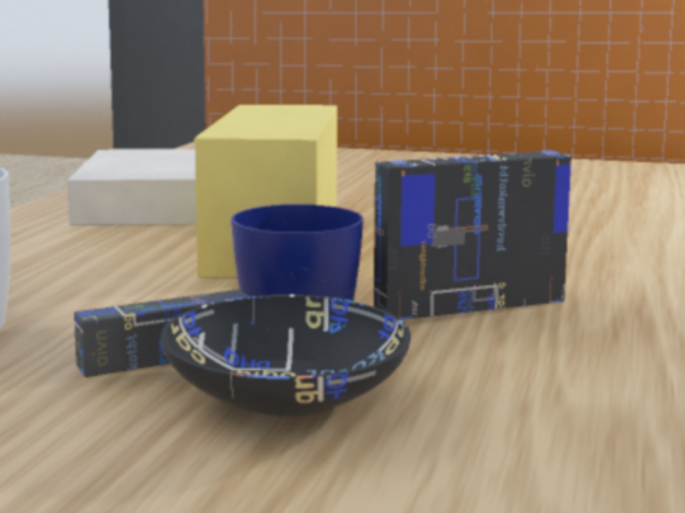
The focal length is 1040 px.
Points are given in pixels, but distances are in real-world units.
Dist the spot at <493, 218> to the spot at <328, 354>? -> about 5.7 inches
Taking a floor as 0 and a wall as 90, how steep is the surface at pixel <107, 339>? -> about 90°
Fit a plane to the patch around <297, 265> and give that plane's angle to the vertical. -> about 5°
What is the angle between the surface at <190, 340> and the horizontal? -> about 51°
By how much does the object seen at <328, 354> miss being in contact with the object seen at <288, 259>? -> about 0.6 inches
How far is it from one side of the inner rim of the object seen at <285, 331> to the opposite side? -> about 4.4 inches
